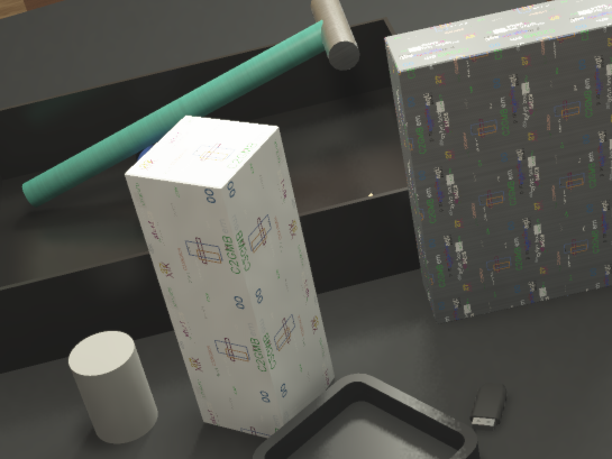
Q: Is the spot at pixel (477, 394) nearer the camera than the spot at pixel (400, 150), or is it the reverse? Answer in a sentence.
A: For the spot at pixel (477, 394) versus the spot at pixel (400, 150), closer to the camera is the spot at pixel (477, 394).
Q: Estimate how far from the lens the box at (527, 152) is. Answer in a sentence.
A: Judging by eye, the box at (527, 152) is 32.3 inches from the camera.
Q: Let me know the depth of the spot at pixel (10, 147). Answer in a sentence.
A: The camera's distance to the spot at pixel (10, 147) comes out to 46.0 inches.
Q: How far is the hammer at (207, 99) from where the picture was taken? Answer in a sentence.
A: Seen from the camera, the hammer at (207, 99) lies at a depth of 42.3 inches.
